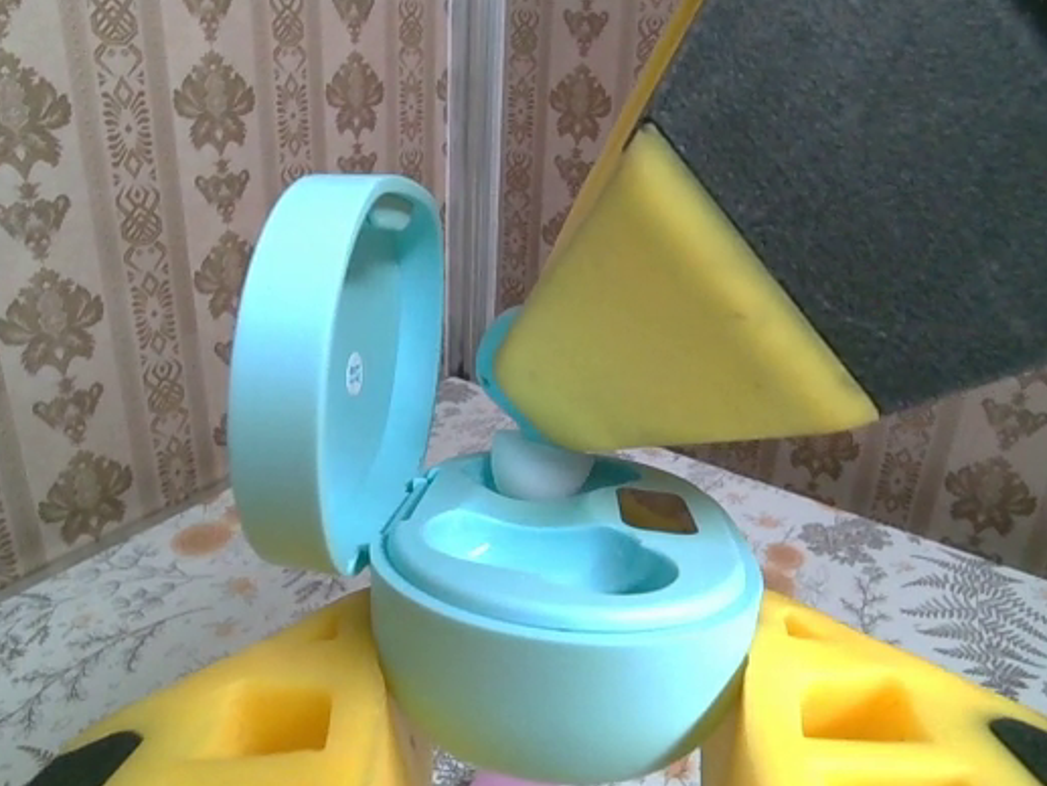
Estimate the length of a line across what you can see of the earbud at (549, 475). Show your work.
Actual size ≈ 1.2 cm
Opposite edges: (490, 456), (581, 486)
Size in pixels = √((581 - 490)² + (486 - 456)²) = 96 px
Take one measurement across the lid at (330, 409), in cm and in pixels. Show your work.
Actual size ≈ 3.6 cm
Opposite edges: (316, 570), (352, 174)
Size in pixels = √((352 - 316)² + (570 - 174)²) = 398 px
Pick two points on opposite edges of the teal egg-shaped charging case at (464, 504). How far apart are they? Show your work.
Actual size ≈ 5.6 cm
Opposite edges: (248, 273), (692, 748)
Size in pixels = √((692 - 248)² + (748 - 273)²) = 650 px
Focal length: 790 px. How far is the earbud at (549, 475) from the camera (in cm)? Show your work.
Depth = focal length × actual size / size in pixels = 790 × 1.2 / 96 = 9.9 cm
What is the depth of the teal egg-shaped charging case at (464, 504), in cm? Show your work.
Depth = focal length × actual size / size in pixels = 790 × 5.6 / 650 = 6.8 cm
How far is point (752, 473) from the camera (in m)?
0.772
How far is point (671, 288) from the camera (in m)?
0.074
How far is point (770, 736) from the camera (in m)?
0.062
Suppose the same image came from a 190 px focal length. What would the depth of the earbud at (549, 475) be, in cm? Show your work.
Depth = focal length × actual size / size in pixels = 190 × 1.2 / 96 = 2.4 cm
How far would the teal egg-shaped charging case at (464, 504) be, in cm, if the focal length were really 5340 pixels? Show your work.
Depth = focal length × actual size / size in pixels = 5340 × 5.6 / 650 = 46.0 cm
